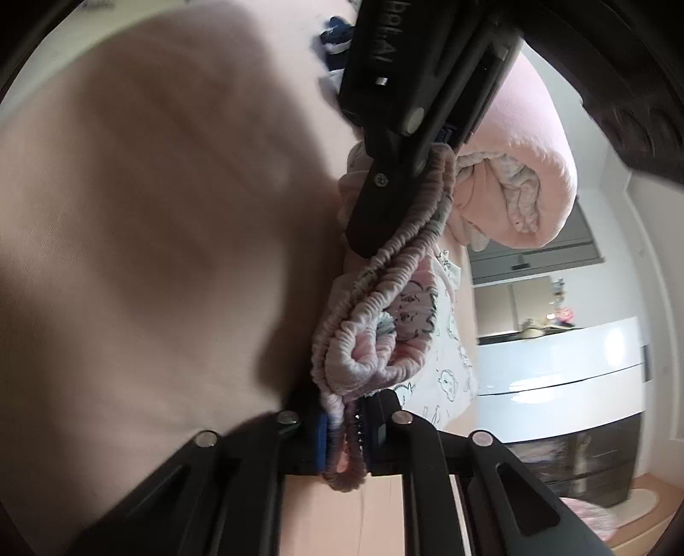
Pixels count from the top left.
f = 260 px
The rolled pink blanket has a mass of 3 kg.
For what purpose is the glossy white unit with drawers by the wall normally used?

Storing household items

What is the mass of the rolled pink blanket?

The rolled pink blanket has a mass of 3 kg.

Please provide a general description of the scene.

A black gripper is holding a bunched piece of pink fabric with gathered edges above a plain, pale peach surface. A rolled pink blanket and a white fabric with printed line drawings lie nearby. A glossy white storage unit stands in the background of the room.

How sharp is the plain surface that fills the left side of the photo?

Soft and somewhat blurred

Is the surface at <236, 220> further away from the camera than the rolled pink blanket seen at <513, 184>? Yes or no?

No

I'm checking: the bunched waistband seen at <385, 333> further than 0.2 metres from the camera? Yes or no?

No

